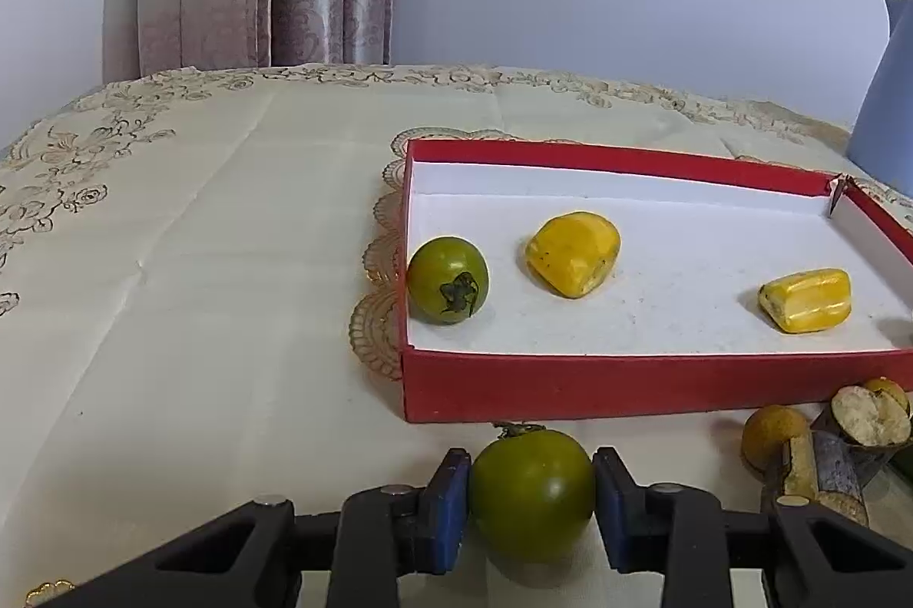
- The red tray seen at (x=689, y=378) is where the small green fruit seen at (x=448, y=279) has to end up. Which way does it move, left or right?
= right
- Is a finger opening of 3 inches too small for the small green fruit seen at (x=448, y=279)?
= no
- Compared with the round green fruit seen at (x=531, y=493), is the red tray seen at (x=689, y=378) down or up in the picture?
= up
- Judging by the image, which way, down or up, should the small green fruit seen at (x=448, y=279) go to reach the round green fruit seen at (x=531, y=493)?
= down
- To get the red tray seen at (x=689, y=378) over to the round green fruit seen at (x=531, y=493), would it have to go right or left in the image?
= left
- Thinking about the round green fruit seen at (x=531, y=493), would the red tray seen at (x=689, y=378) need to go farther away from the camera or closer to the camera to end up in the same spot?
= closer
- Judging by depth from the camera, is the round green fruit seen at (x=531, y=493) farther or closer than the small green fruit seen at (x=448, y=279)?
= closer
